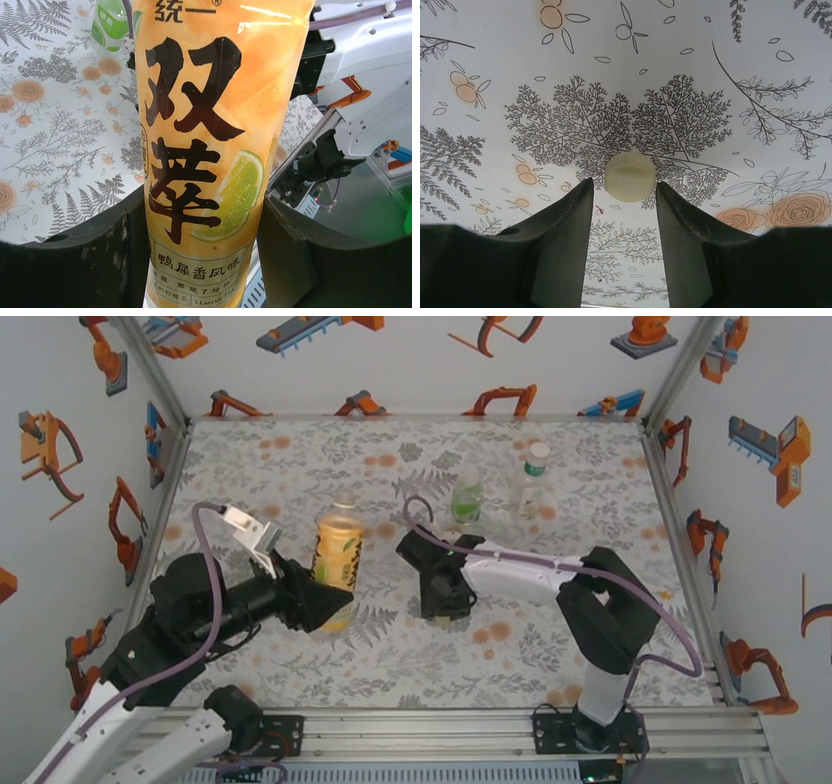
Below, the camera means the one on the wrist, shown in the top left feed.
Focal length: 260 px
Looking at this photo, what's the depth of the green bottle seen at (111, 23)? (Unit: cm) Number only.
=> 42.5
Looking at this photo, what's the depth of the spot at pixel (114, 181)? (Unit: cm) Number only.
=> 40.7
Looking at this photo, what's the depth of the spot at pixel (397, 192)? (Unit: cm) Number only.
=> 78.4
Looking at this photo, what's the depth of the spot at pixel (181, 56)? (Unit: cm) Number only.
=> 7.4
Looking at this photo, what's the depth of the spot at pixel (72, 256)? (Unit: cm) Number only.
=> 5.7
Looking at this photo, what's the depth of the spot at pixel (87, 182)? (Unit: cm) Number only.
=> 38.7
